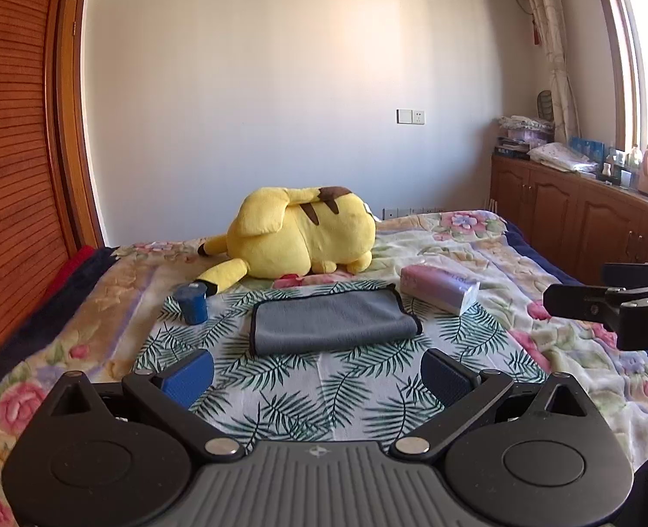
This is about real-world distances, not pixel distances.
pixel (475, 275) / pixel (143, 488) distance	2 ft
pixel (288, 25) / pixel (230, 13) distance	1 ft
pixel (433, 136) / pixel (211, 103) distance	4 ft
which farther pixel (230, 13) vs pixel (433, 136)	pixel (433, 136)
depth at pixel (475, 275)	2 ft
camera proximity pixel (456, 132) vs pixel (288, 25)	pixel (288, 25)
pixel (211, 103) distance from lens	5 ft
